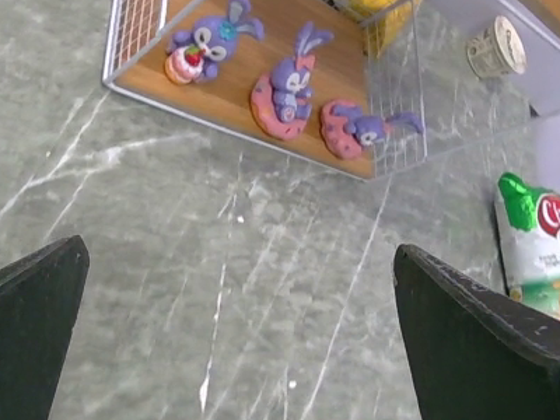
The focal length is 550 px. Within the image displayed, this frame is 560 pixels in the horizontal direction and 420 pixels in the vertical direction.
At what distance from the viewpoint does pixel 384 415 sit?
1.723ft

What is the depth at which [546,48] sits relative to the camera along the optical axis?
2.865ft

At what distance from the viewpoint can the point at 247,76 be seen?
488 mm

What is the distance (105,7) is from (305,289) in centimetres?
28.9

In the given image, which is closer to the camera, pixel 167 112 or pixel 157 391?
pixel 157 391

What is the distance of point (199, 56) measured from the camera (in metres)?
0.414

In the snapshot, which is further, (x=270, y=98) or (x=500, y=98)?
(x=500, y=98)

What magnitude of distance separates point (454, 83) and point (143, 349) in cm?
61.2

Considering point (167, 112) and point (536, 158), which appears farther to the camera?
point (536, 158)

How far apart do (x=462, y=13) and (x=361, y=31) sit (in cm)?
29.1

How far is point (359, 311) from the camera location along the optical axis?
537 mm

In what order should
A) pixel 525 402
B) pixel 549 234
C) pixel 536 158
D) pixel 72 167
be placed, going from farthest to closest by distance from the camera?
pixel 536 158 → pixel 549 234 → pixel 72 167 → pixel 525 402

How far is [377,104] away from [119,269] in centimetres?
38.6

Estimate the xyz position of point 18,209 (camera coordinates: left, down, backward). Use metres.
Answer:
(0.165, -0.001, -0.340)

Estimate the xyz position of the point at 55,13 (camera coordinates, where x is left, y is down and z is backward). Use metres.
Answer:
(0.164, -0.144, -0.387)

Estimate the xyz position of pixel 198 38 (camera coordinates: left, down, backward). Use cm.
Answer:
(6.2, -13.1, -41.0)

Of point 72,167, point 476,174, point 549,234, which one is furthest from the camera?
point 476,174

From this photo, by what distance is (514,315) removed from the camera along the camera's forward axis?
0.095m

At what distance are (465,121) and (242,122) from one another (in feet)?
1.438

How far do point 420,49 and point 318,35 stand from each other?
1.147 ft

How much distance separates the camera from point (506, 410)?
0.271 feet

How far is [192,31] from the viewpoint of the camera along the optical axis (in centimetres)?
41.2

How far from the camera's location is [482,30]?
860 millimetres
